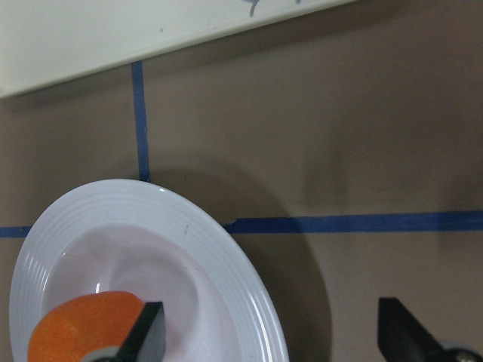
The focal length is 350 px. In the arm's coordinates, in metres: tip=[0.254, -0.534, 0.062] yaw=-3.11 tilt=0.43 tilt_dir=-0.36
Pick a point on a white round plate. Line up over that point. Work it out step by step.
White round plate: pixel (130, 235)
Spot straight below the gripper: (299, 279)
Offset right in the picture ~ -0.111 m
Offset up in the picture ~ 0.026 m
Picture right, in the arm's axes = (cos(yaw), sin(yaw)) = (cos(-3.11), sin(-3.11)) = (-1.000, -0.032)
Picture up, in the arm's axes = (-sin(yaw), cos(yaw)) = (0.032, -1.000)
Move = offset right * picture right + offset up * picture up = -0.111 * (-1.000, -0.032) + 0.026 * (0.032, -1.000) = (0.112, -0.022) m
New position = tip + move = (0.254, -0.534) + (0.112, -0.022) = (0.366, -0.556) m
Length of the move = sqrt(0.112**2 + (-0.022)**2) = 0.114 m
Lined up already (within 0.02 m)? 0.114 >= 0.02, so no
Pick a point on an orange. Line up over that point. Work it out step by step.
Orange: pixel (91, 322)
Spot straight below the gripper: (299, 279)
Offset right in the picture ~ -0.112 m
Offset up in the picture ~ -0.021 m
Picture right, in the arm's axes = (cos(yaw), sin(yaw)) = (cos(-3.11), sin(-3.11)) = (-1.000, -0.032)
Picture up, in the arm's axes = (-sin(yaw), cos(yaw)) = (0.032, -1.000)
Move = offset right * picture right + offset up * picture up = -0.112 * (-1.000, -0.032) + (-0.021) * (0.032, -1.000) = (0.111, 0.025) m
New position = tip + move = (0.254, -0.534) + (0.111, 0.025) = (0.365, -0.509) m
Length of the move = sqrt(0.111**2 + 0.025**2) = 0.114 m
Lined up already (within 0.02 m)? 0.114 >= 0.02, so no
